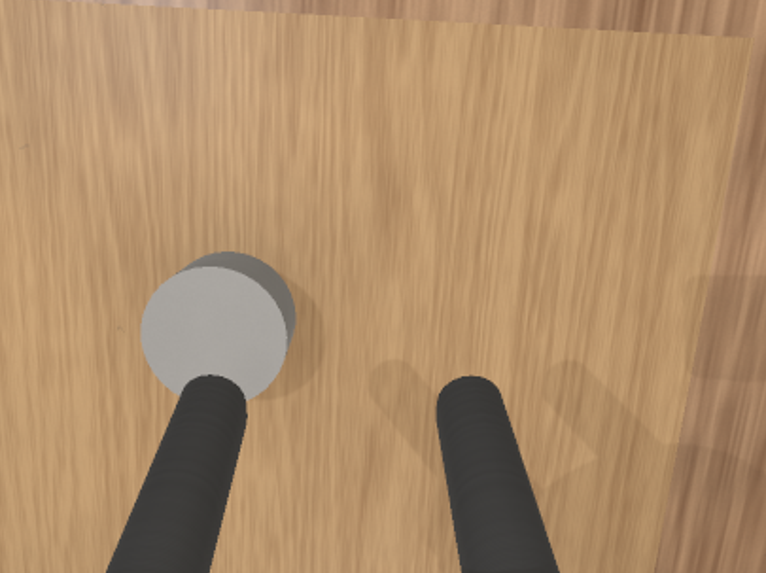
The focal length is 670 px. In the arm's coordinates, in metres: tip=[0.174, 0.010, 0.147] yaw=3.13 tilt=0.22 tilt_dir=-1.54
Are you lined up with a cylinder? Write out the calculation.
Cylinder: pixel (220, 324)
Where the gripper would land: (351, 298)
Gap right in the image ≈ -0.040 m
Gap up in the image ≈ -0.001 m
Image right, in the arm's axes = (cos(yaw), sin(yaw)) = (cos(3.13), sin(3.13)) = (-1.000, 0.012)
Image up, in the arm's axes = (-sin(yaw), cos(yaw)) = (-0.012, -1.000)
Move = gap right · image right + gap up · image up = -0.040 · (-1.000, 0.012) + (-0.001) · (-0.012, -1.000) = (0.040, 0.001) m
Target = tip + move = (0.174, 0.010) + (0.040, 0.001) = (0.214, 0.011) m
Length of the move = √(0.040² + 0.001²) = 0.040 m
Lined up (within 0.02 m)? 0.040 ≥ 0.02, so no
